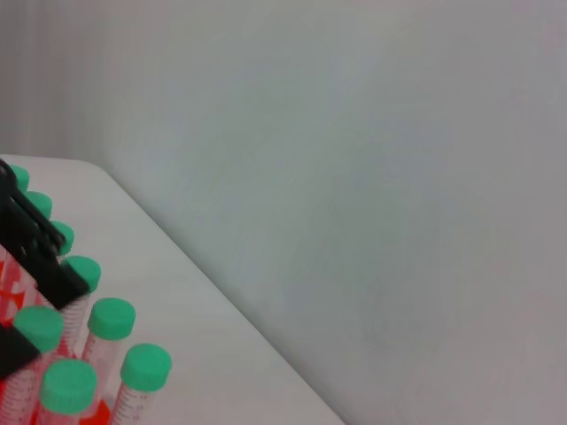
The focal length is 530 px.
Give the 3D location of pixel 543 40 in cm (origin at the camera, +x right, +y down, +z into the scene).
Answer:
(15.8, -10.8, 33.8)

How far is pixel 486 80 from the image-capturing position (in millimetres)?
363

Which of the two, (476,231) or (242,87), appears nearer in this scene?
(476,231)

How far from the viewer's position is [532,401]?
0.358 meters

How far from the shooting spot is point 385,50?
41.6cm

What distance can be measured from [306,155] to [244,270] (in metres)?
0.141

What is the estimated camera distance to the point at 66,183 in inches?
25.88

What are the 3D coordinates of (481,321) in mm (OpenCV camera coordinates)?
(134, 75, 377)

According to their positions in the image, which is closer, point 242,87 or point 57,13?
point 242,87

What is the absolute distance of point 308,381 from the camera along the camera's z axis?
1.612 feet

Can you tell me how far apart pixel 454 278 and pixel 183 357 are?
23.3 centimetres

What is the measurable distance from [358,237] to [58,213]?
340mm

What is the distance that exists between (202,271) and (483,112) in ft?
1.136

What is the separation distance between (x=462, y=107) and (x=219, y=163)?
0.265 metres

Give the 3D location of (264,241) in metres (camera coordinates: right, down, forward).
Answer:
(-0.024, 0.027, 0.519)

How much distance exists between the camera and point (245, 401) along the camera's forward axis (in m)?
0.441

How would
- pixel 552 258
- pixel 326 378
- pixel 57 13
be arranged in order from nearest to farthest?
pixel 552 258 → pixel 326 378 → pixel 57 13

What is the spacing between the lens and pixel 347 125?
0.444 m

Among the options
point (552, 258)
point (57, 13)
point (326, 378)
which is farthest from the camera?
point (57, 13)

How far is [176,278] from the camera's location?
561mm

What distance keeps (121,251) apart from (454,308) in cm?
34.6

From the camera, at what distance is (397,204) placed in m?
0.416

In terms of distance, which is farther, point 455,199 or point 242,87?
point 242,87
